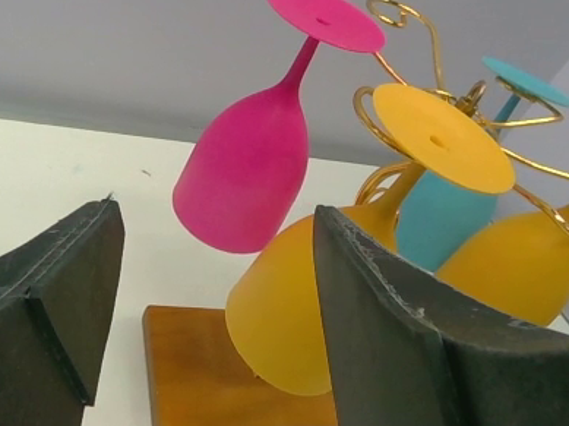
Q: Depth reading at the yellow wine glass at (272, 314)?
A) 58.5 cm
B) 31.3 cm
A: B
